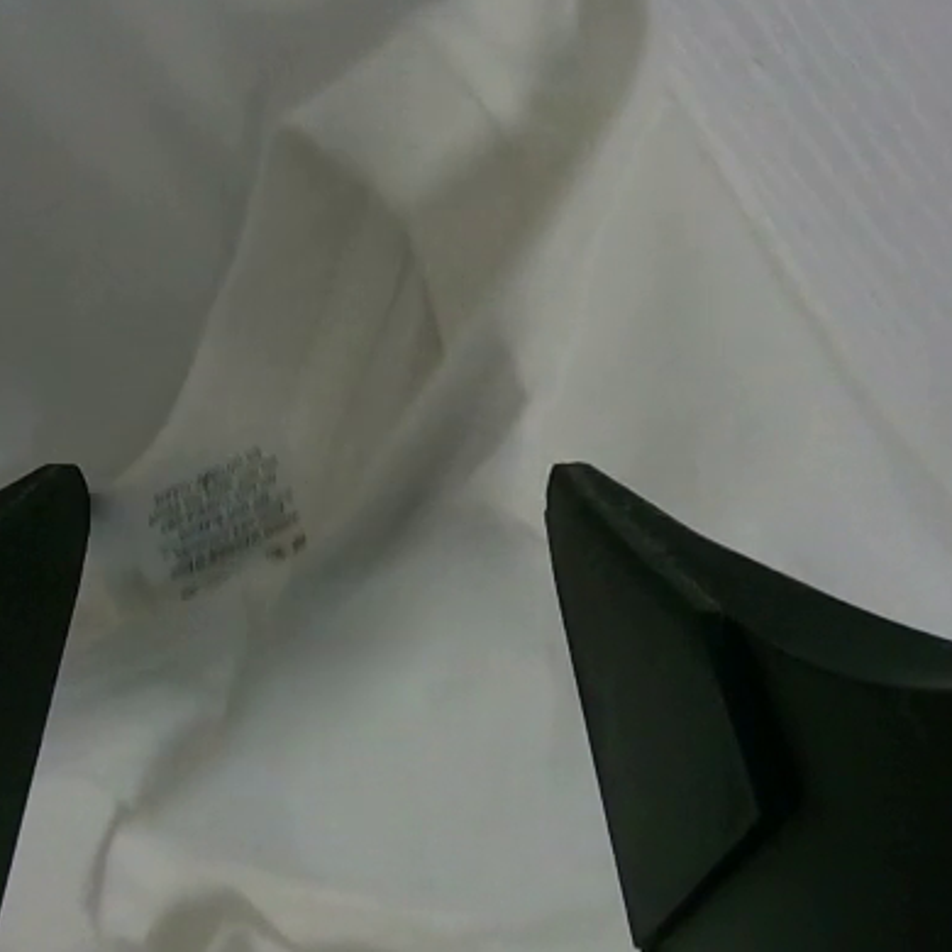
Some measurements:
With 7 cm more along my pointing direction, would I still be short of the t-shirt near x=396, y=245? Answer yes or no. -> No
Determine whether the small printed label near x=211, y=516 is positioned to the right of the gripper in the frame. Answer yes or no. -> No
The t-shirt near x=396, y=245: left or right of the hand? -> Right
